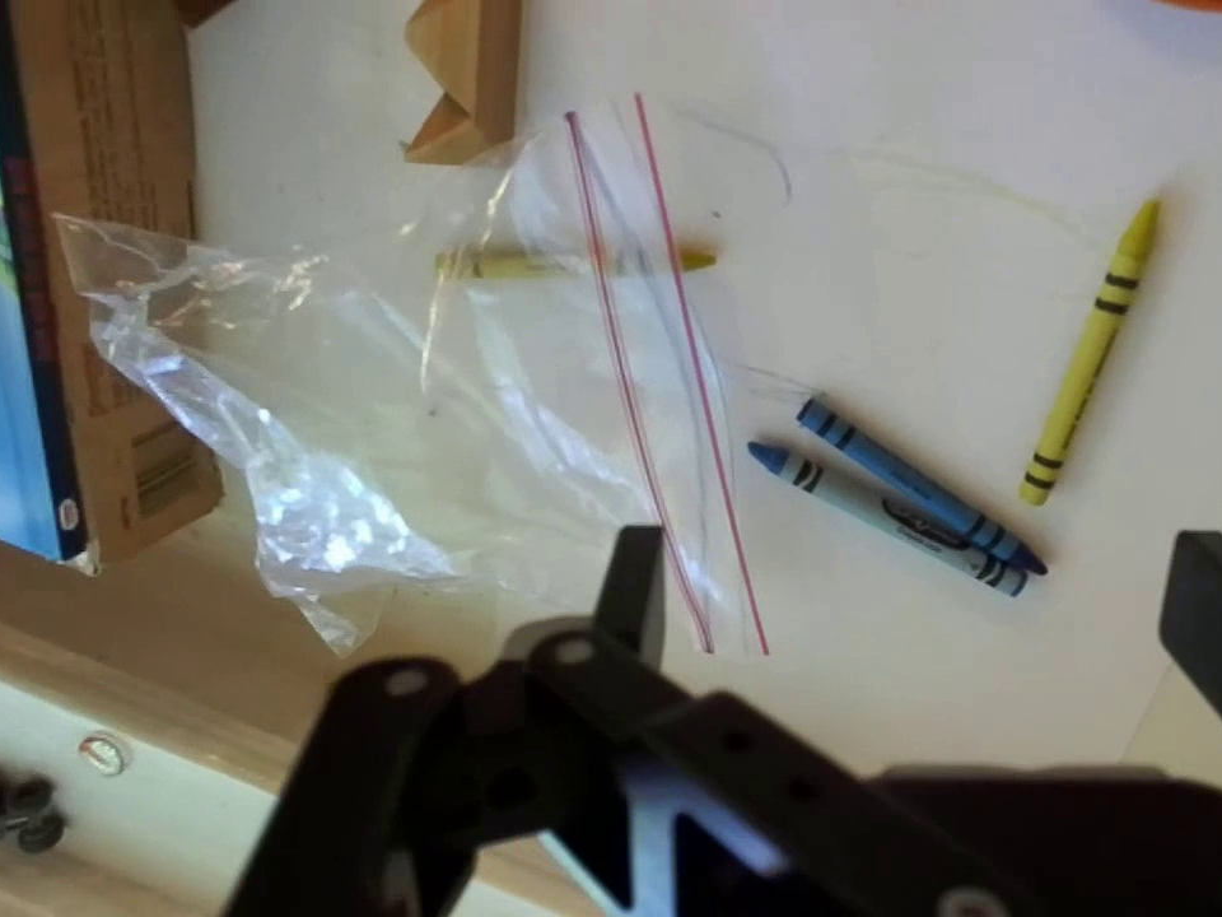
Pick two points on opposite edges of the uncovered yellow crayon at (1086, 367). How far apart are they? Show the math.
Physical span ≈ 8.5 cm
Edges: (1031, 504), (1154, 199)
Span in the image = √((1154 - 1031)² + (504 - 199)²) = 329 px
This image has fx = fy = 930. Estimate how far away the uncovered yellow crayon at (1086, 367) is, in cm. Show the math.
Depth = focal length × physical span / span in the image = 930 × 8.5 / 329 = 24.0 cm
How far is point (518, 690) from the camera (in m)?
0.114
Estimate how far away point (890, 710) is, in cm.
31.0
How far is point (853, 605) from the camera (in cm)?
29.6
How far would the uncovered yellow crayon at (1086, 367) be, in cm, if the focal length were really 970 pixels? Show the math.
Depth = focal length × physical span / span in the image = 970 × 8.5 / 329 = 25.1 cm
